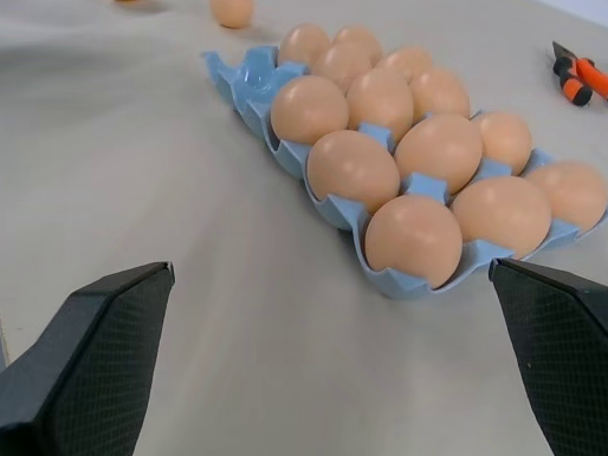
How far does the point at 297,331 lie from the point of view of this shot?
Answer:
Close to 18.9 cm.
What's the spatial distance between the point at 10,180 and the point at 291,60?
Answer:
About 18.6 cm apart.
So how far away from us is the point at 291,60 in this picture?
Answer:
The depth is 32.1 cm.
